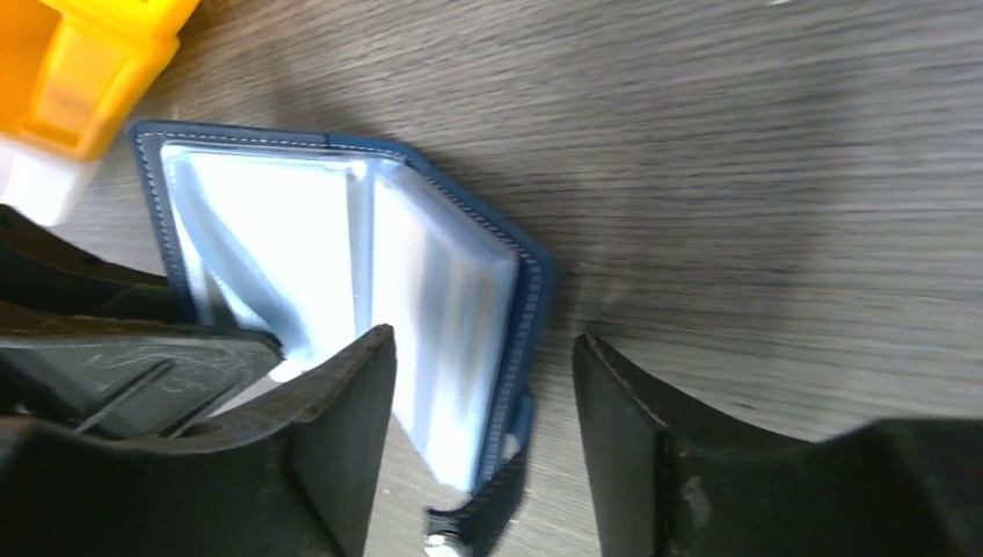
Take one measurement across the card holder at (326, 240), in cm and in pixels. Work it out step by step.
Actual span ≈ 13.9 cm
Edge pixels: (193, 123), (528, 439)
Apparent span = √((528 - 193)² + (439 - 123)²) = 461 px
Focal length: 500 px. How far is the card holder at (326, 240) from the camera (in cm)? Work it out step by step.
Depth = focal length × actual span / apparent span = 500 × 13.9 / 461 = 15.1 cm
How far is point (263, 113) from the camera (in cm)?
19.8
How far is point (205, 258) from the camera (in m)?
0.169
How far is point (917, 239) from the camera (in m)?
0.098
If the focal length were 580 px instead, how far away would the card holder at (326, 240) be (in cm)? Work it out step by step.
Depth = focal length × actual span / apparent span = 580 × 13.9 / 461 = 17.5 cm
